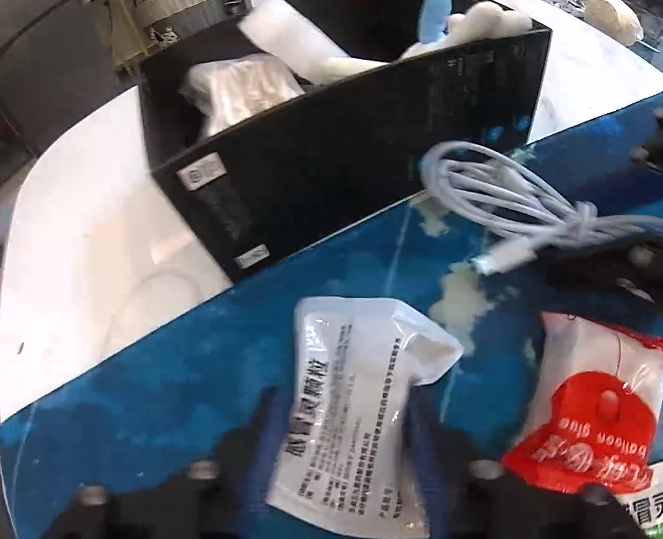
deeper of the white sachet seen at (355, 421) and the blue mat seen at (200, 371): The blue mat.
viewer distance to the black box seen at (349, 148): 13.4 cm.
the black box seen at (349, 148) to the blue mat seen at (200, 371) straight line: 10.5 cm.
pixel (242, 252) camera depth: 15.1 cm.
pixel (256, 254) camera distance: 15.7 cm.
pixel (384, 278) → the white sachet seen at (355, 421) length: 6.1 cm.
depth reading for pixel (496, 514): 5.9 cm.
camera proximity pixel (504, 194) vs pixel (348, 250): Pixel (504, 194).
